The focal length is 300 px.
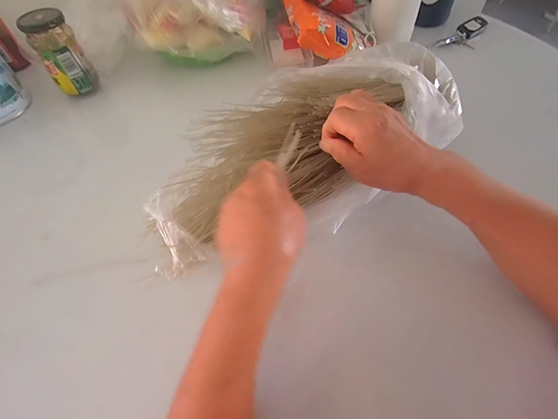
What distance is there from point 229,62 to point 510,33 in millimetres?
567

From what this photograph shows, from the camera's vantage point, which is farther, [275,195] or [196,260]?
[196,260]

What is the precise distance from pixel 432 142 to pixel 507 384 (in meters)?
0.26

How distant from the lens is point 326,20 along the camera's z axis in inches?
19.40

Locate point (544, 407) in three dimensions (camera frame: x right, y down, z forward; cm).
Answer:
(24.1, 18.1, 27.7)

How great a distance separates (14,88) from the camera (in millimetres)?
522

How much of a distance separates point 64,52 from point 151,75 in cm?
13.5

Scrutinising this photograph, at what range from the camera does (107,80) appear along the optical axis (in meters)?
0.59

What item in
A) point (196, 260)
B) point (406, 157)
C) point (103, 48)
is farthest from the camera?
point (103, 48)

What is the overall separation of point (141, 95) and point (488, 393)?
68.2 cm

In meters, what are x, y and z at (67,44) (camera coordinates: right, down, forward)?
(-0.343, -0.267, 0.494)

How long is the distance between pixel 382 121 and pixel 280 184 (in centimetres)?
11.2

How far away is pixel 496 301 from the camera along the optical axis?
1.007 feet

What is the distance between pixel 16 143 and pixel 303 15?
0.58 meters

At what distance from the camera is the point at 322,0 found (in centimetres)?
52.8

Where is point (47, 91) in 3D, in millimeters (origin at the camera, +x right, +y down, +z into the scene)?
(-450, -228, 590)

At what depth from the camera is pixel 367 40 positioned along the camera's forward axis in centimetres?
53.8

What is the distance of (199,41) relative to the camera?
0.53m

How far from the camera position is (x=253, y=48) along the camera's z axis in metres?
0.54

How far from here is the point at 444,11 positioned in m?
0.63

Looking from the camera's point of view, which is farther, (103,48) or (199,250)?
(103,48)

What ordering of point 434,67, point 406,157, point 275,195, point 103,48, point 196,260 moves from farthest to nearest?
point 103,48 > point 434,67 > point 196,260 > point 406,157 > point 275,195

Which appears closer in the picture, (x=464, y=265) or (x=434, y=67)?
(x=464, y=265)
